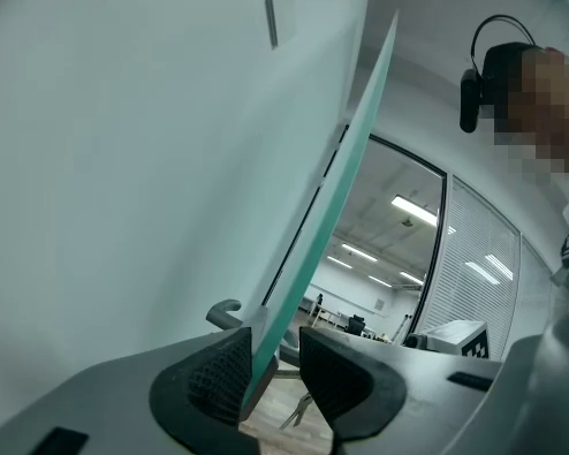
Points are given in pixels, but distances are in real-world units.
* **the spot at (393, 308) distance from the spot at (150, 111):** 546 cm
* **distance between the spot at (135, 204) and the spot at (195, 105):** 11 cm
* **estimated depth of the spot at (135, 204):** 13 cm
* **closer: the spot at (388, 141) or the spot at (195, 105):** The spot at (195, 105)
